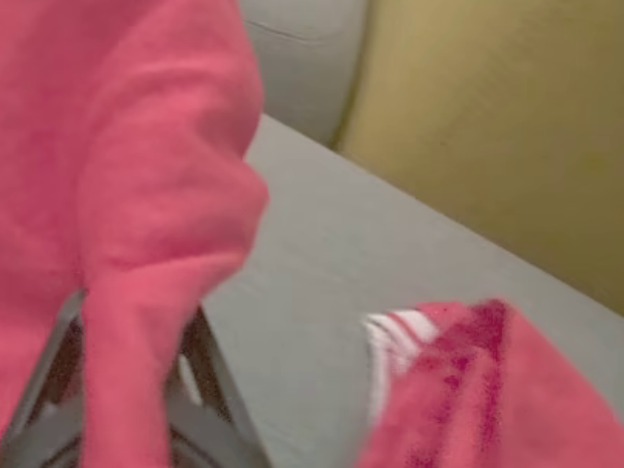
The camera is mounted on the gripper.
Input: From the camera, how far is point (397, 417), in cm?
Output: 20.7 centimeters
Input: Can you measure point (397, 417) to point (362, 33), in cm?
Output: 43.3 centimeters
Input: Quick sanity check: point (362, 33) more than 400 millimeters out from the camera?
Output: yes
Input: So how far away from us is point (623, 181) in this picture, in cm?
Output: 45.7 centimeters
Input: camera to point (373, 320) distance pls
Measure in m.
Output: 0.260 meters
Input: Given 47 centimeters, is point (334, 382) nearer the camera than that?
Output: yes
